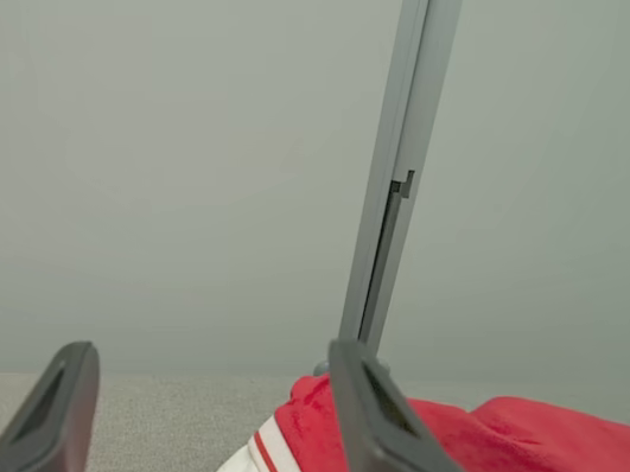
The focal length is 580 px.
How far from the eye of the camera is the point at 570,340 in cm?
89.9

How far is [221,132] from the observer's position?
67.9 cm

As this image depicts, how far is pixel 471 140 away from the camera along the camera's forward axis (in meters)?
0.772

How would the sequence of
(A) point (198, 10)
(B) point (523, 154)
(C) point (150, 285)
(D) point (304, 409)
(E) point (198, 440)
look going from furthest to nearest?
(B) point (523, 154) > (C) point (150, 285) > (A) point (198, 10) > (E) point (198, 440) > (D) point (304, 409)

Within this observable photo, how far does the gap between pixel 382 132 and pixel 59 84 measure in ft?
1.214

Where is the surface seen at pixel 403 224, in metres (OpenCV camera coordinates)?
(0.112, -0.013, 0.787)

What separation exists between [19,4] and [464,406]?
22.46 inches

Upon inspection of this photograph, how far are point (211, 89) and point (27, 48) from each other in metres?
0.196

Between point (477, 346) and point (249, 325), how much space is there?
1.112ft

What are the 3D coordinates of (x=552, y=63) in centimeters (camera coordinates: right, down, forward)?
(27.5, -20.0, 76.4)

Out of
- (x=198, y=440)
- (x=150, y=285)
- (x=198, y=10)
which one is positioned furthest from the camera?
(x=150, y=285)

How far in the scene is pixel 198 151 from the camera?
0.677m

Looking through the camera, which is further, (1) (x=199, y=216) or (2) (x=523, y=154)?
(2) (x=523, y=154)

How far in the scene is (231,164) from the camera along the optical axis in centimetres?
69.2

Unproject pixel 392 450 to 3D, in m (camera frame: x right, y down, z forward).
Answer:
(0.011, 0.029, 0.079)

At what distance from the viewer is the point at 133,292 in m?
0.703

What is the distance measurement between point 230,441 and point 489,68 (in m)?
0.560

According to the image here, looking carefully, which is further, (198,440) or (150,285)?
(150,285)

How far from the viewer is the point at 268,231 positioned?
2.393 ft

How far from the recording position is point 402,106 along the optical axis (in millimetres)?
735

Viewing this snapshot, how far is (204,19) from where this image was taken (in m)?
0.641

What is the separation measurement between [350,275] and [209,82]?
0.299 meters

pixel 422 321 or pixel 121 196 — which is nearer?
pixel 121 196
